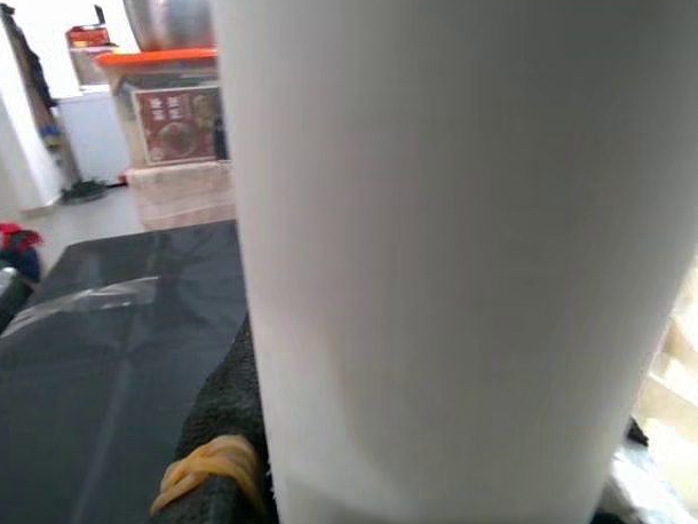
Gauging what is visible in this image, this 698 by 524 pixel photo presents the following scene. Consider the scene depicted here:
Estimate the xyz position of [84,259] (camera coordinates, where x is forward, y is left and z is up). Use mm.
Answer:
(693, 399, 5)

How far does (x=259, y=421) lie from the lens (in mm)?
73

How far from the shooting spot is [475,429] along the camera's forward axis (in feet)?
0.188

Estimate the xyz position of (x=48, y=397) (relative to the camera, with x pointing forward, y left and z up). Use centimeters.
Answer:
(42.4, 27.6, -12.4)

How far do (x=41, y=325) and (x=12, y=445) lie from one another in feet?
0.632

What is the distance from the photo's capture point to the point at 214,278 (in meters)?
0.610

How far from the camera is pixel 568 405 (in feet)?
0.185

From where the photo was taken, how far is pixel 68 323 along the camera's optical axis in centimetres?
53.4

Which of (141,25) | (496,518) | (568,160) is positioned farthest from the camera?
(141,25)

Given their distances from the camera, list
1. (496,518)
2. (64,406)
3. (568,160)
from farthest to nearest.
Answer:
(64,406) > (496,518) > (568,160)

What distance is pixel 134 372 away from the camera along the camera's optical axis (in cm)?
44.9

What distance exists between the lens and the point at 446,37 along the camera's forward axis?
0.041 meters

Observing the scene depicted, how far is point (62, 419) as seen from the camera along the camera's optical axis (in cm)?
39.8

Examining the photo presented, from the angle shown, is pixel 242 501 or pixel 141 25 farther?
pixel 141 25

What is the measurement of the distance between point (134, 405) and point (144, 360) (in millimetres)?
64

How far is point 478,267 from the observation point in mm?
49

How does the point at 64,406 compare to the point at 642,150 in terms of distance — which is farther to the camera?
the point at 64,406

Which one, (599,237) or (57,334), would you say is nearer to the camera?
(599,237)

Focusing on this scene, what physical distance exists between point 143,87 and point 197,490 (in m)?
1.220

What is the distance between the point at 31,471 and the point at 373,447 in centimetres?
40.3

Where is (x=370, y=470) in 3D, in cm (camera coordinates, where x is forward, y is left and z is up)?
(6.3, -0.3, -2.8)

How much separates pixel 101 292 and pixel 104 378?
187mm
